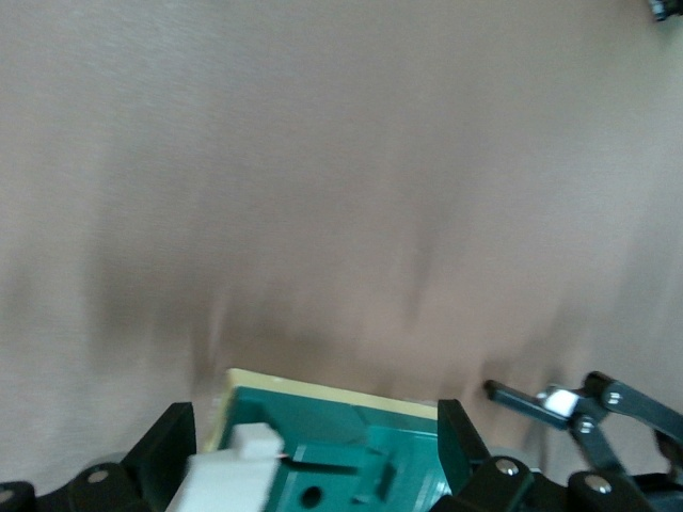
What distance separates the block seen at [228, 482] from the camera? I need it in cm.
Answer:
12.3 cm, roughly.
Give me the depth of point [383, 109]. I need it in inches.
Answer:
Estimated at 7.0 in.
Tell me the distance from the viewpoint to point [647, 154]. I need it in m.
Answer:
The camera is 0.243 m from point [647, 154].
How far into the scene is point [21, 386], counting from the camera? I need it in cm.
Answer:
Roughly 14.2 cm.
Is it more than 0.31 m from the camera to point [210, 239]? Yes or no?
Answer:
No
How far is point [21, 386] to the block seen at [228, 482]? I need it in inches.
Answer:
Somewhere around 3.3 in.
